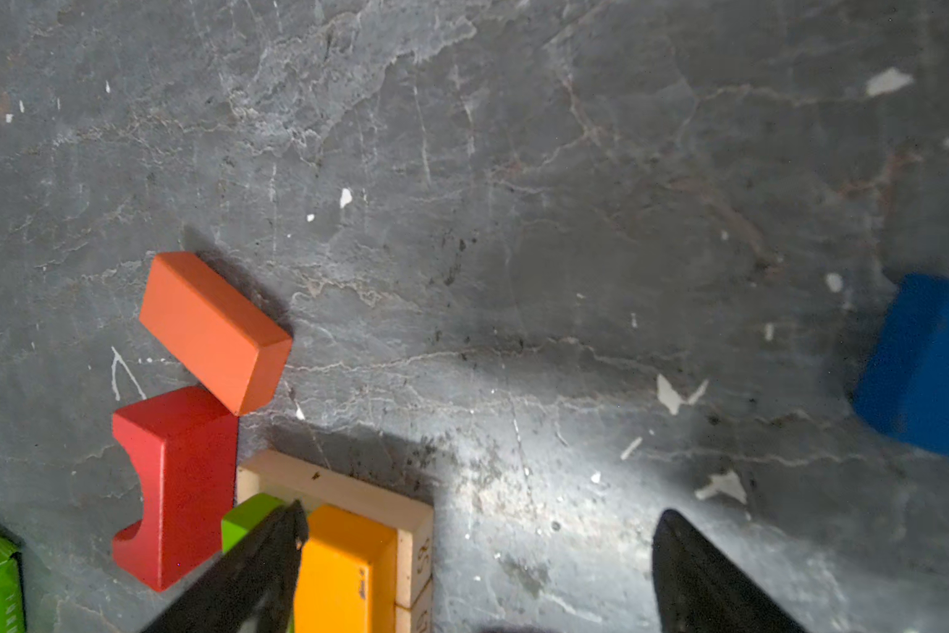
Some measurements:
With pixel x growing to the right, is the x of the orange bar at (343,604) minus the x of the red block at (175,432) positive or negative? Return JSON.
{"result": "positive"}
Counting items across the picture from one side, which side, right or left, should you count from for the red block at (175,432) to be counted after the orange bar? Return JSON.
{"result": "right"}
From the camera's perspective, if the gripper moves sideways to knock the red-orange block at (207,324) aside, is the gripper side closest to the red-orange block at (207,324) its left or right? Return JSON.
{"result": "left"}
